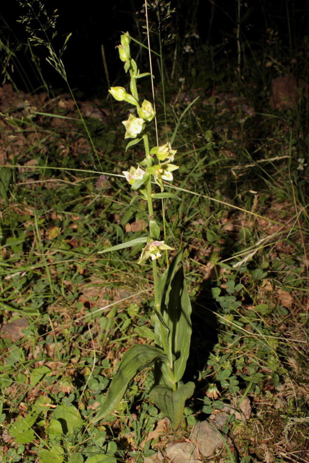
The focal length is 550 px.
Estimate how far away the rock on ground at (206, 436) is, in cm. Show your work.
Opposite edges: (195, 424), (217, 449)
Real size ≈ 3.5 cm
Size in pixels = sqrt((217 - 195)^2 + (449 - 424)^2) = 33 px
Depth = focal length * real size / size in pixels = 550 * 3.5 / 33 = 58.3 cm
